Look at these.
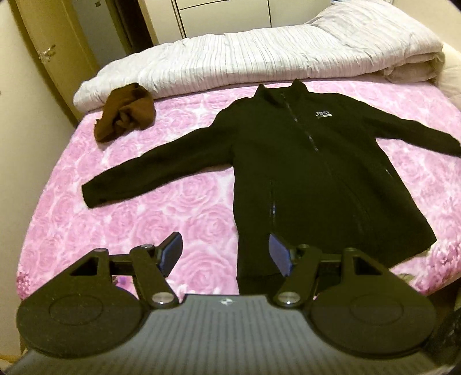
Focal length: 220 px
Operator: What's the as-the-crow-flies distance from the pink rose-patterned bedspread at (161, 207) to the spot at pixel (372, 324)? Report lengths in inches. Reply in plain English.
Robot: Roughly 20.5 inches in a straight line.
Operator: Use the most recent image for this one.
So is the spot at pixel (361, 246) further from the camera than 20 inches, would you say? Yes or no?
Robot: no
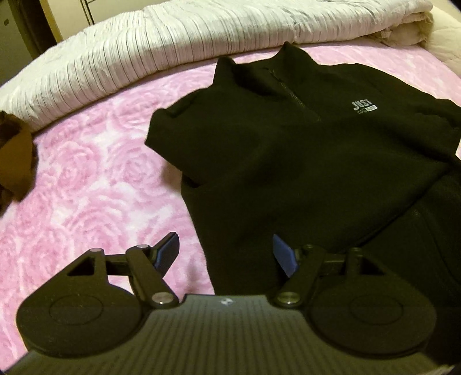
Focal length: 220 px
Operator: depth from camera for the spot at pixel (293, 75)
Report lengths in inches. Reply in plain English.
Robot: Roughly 12.8 inches from the viewpoint.
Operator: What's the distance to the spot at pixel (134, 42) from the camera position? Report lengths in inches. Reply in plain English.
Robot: Somewhere near 12.3 inches.
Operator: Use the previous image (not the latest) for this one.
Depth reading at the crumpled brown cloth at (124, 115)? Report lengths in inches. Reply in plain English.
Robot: That's 27.3 inches.
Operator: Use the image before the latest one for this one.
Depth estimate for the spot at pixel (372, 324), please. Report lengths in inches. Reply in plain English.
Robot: The camera is 1.6 inches from the spot at pixel (372, 324).
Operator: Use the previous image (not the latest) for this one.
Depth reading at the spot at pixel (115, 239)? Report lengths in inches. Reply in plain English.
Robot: Maybe 18.8 inches.
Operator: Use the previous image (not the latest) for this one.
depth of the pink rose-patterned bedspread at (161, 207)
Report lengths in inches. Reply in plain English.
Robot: 20.4 inches from the camera.
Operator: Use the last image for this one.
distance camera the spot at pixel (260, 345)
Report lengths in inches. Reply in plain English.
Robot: Roughly 1.7 inches from the viewpoint.
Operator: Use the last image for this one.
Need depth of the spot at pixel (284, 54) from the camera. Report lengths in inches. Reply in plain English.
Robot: About 13.7 inches.
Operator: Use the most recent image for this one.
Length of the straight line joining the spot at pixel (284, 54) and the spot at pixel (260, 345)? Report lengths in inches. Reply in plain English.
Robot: 17.2 inches
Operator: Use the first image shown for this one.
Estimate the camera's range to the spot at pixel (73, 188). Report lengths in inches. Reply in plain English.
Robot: It's roughly 23.7 inches from the lens.
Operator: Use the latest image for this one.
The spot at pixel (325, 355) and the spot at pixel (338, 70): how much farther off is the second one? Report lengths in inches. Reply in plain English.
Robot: Just about 11.5 inches.
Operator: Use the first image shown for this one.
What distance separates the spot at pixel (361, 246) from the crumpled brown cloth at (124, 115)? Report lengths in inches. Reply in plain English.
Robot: About 32.8 inches, straight-line.
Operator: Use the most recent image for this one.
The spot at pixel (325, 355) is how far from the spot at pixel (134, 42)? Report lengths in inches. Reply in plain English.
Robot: Roughly 18.5 inches.
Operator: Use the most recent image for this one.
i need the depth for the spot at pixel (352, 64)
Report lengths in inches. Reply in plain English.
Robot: Depth: 13.2 inches.
